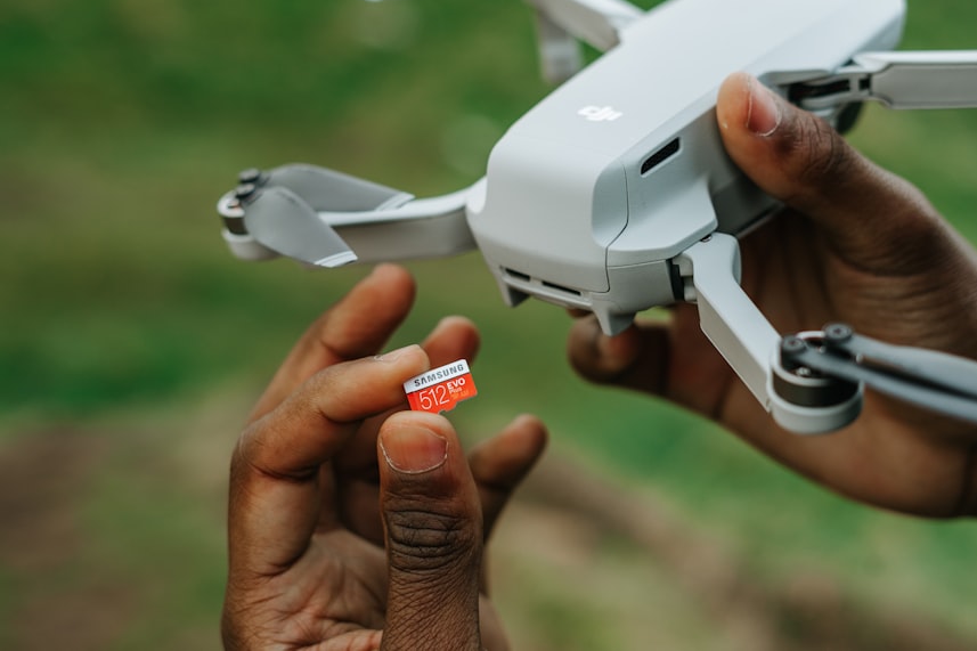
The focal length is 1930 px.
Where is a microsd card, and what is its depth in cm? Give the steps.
Location: (440, 388)
Endpoints: (408, 398), (471, 377)
Apparent size = sqrt((471 - 408)^2 + (398 - 377)^2) = 66 px
Actual size: about 1.4 cm
Depth = focal length * actual size / apparent size = 1930 * 1.4 / 66 = 40.9 cm
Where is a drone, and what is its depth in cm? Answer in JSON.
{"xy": [669, 170], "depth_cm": 41.4}
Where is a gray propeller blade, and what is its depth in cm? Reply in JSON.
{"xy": [975, 380], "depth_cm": 36.2}
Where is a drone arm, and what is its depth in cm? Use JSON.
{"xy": [941, 81], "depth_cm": 44.1}
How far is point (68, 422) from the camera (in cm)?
64.4
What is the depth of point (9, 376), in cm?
65.4
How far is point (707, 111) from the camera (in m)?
0.421
